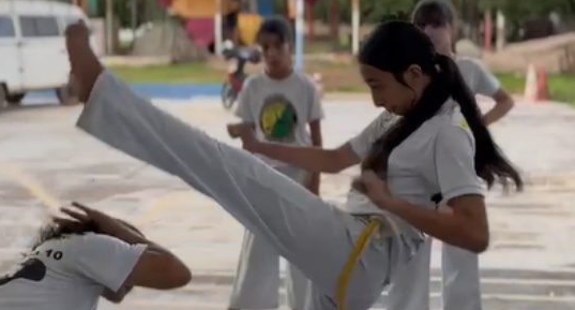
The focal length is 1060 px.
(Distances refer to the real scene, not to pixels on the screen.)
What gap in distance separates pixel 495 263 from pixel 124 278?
15.5 feet

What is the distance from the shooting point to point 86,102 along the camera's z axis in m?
2.66

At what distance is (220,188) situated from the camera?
8.92ft

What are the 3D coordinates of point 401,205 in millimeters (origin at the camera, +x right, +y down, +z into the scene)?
(287, 127, 2735)

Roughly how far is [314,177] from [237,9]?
24874mm

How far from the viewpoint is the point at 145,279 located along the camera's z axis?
242cm

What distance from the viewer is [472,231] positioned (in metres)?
2.78

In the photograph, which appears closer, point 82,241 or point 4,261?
point 82,241

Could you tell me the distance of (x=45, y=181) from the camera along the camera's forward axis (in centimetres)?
1006

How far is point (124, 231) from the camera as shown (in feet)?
8.36

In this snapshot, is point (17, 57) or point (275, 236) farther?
point (17, 57)

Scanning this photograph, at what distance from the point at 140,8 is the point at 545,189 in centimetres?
2800

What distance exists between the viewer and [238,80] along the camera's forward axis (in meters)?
14.2

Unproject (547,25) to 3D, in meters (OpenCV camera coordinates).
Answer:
(7.20, -3.61, 29.94)

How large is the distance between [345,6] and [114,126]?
37.5 metres

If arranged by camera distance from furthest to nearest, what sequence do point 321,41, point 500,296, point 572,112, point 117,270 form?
1. point 321,41
2. point 572,112
3. point 500,296
4. point 117,270

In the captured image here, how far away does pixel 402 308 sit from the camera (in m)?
4.62

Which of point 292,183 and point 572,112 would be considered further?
point 572,112

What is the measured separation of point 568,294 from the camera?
19.6ft

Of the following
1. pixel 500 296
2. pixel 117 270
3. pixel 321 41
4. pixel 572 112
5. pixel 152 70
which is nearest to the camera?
pixel 117 270

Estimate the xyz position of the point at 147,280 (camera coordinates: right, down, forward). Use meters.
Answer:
(-0.32, 0.29, 2.42)

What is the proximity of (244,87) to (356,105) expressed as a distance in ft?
42.4

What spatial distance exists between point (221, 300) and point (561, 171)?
19.6 ft
